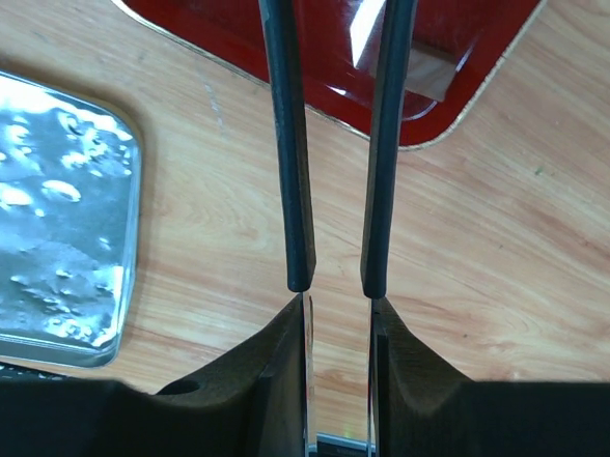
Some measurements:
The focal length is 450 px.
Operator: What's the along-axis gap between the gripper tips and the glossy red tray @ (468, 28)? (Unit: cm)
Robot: 12.9 cm more.
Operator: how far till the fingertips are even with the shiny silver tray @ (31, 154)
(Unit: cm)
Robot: I'd say 9.5 cm.
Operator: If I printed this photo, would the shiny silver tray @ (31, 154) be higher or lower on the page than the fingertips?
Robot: The shiny silver tray @ (31, 154) is higher in the photo.
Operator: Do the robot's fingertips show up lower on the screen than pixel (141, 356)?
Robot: No.
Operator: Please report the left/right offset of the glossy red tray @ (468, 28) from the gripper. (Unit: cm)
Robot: 5.6 cm right or so.
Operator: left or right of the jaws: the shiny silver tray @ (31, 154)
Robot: Left, judging by the image.
